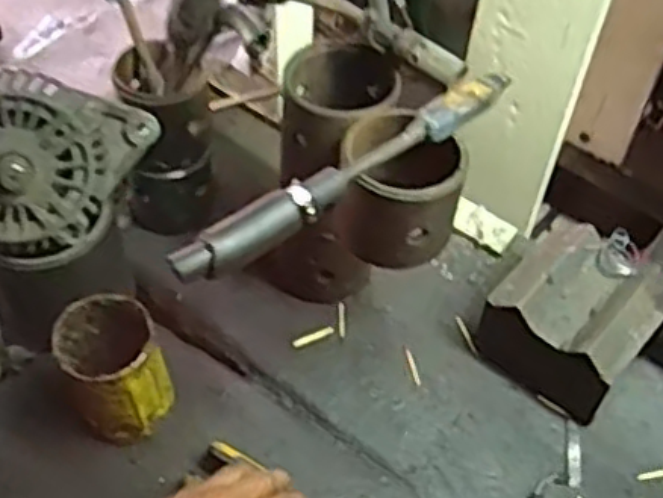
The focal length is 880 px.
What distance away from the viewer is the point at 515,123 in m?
0.97

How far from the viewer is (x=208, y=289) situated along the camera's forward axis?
0.83 m

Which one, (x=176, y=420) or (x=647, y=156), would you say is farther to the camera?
(x=647, y=156)

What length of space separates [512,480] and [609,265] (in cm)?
20.0

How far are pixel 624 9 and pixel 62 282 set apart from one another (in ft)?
2.59

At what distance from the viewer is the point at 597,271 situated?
75.1 cm

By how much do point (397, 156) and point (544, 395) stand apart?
25.7 centimetres

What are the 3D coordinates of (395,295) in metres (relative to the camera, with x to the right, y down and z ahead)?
(0.060, 0.044, 0.821)

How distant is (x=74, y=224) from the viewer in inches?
26.54

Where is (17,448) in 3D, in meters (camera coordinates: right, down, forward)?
(-0.261, 0.166, 0.728)

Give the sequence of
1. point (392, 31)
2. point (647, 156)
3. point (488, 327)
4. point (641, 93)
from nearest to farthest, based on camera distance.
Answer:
point (392, 31) < point (488, 327) < point (641, 93) < point (647, 156)

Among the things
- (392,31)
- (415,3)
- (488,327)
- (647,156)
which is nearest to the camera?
(392,31)

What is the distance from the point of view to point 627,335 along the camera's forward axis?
0.70 m

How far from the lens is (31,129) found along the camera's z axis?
0.64m

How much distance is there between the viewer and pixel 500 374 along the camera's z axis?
2.539 ft

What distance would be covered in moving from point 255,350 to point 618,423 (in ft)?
1.06

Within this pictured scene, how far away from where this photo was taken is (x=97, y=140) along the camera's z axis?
668 mm

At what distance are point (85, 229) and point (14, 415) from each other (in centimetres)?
18.2

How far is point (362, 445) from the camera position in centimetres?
72.8

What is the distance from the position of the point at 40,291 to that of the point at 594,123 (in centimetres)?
84.4

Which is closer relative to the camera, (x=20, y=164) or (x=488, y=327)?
(x=20, y=164)

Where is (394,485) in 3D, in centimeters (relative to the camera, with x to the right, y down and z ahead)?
(5.1, 19.0, 70.6)

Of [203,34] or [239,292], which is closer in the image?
[203,34]
